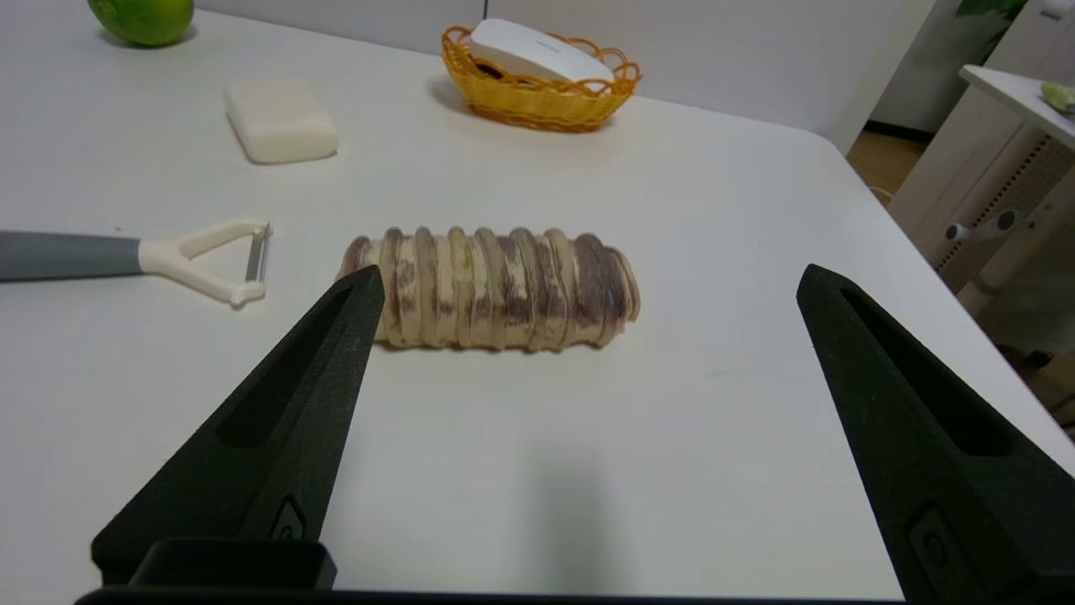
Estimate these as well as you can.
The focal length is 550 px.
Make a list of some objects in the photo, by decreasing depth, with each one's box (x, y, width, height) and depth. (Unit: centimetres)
- white cabinet: [488, 0, 446, 151], 57.2 cm
- white block: [469, 18, 145, 64], 46.4 cm
- orange wicker basket: [442, 26, 200, 106], 46.2 cm
- white block: [224, 80, 114, 84], 36.9 cm
- brown striped ridged roll: [338, 228, 303, 122], 26.4 cm
- grey and white peeler: [0, 219, 270, 89], 25.6 cm

